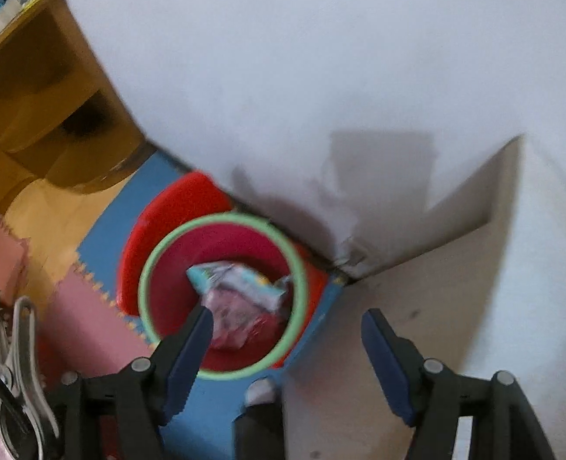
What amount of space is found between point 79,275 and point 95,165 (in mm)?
428

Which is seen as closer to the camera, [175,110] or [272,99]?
[272,99]

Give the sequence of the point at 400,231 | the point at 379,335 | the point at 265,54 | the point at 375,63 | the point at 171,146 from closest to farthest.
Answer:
the point at 379,335
the point at 375,63
the point at 265,54
the point at 400,231
the point at 171,146

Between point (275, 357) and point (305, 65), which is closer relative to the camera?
point (305, 65)

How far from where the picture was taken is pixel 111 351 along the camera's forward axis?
0.745 m

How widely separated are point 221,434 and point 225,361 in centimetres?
53.2

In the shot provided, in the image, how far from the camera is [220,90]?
0.345 meters

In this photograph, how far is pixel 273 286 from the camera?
46.9 centimetres

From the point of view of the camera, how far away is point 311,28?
177 millimetres

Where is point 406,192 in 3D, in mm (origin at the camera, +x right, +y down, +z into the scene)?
(144, -45, 289)

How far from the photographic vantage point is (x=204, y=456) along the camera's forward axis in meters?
0.650

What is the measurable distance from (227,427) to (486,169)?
0.939 meters

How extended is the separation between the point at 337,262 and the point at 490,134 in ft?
1.823

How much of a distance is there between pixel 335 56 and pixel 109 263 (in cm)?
97.4

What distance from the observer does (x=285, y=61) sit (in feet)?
0.758

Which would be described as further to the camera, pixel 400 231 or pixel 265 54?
pixel 400 231

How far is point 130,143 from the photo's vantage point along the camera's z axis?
84.1 cm

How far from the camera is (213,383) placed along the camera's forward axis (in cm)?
73.2

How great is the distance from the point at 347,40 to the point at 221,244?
1.162 ft

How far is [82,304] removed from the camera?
0.787 m

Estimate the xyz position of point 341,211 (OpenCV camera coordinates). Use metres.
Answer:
(0.098, -0.032, 0.444)

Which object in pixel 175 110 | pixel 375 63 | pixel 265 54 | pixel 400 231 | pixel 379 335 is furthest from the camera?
pixel 175 110

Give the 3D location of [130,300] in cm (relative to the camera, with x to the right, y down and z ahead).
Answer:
(-24.7, 11.2, 37.1)
